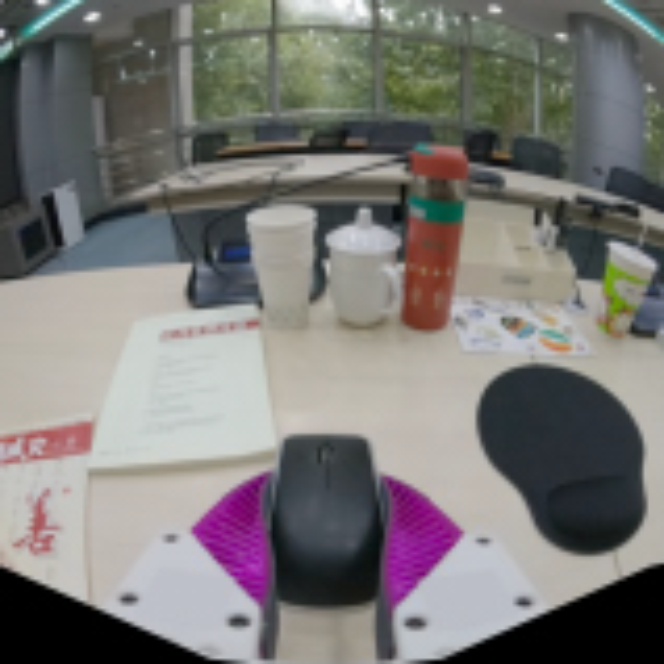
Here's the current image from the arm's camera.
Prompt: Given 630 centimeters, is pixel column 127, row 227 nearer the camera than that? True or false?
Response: True.

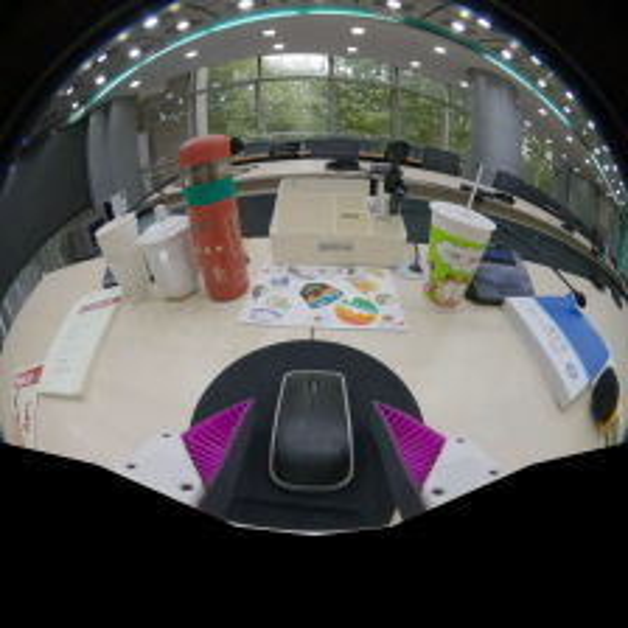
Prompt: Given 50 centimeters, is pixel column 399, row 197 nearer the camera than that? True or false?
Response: True.

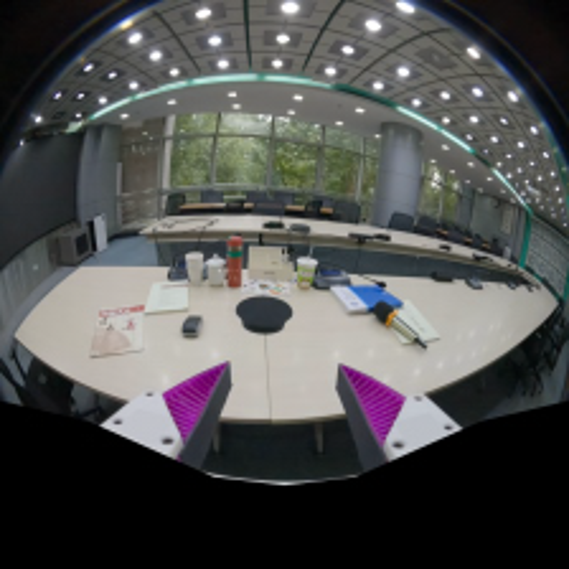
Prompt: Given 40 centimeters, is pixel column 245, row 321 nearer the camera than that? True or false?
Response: False.

